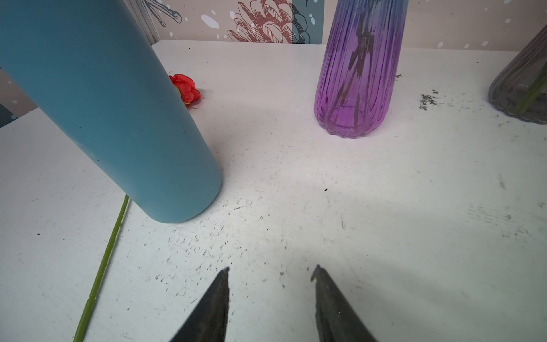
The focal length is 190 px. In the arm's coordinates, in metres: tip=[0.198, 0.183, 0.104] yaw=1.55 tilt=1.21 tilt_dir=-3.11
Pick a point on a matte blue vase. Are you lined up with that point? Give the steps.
Matte blue vase: pixel (78, 57)
Where the gripper would land if lowered straight down: (285, 310)
Error right in the image: about -0.102 m
Error up in the image: about 0.092 m
Image right, in the arm's axes = (cos(yaw), sin(yaw)) = (cos(1.55), sin(1.55)) = (0.021, 1.000)
Image up, in the arm's axes = (-sin(yaw), cos(yaw)) = (-1.000, 0.021)
Move = error right * image right + error up * image up = -0.102 * (0.021, 1.000) + 0.092 * (-1.000, 0.021) = (-0.094, -0.100) m
New position = tip + move = (0.198, 0.183) + (-0.094, -0.100) = (0.104, 0.083) m
Distance to move = sqrt((-0.094)^2 + (-0.100)^2) = 0.137 m
Lined up (within 0.02 m)? 0.137 >= 0.02, so no
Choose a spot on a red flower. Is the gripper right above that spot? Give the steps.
Red flower: pixel (183, 82)
Where the gripper would land if lowered straight down: (285, 310)
Error right in the image: about -0.176 m
Error up in the image: about 0.335 m
Image right, in the arm's axes = (cos(yaw), sin(yaw)) = (cos(1.55), sin(1.55)) = (0.021, 1.000)
Image up, in the arm's axes = (-sin(yaw), cos(yaw)) = (-1.000, 0.021)
Move = error right * image right + error up * image up = -0.176 * (0.021, 1.000) + 0.335 * (-1.000, 0.021) = (-0.339, -0.169) m
New position = tip + move = (0.198, 0.183) + (-0.339, -0.169) = (-0.141, 0.014) m
Distance to move = sqrt((-0.339)^2 + (-0.169)^2) = 0.379 m
Lined up (within 0.02 m)? 0.379 >= 0.02, so no
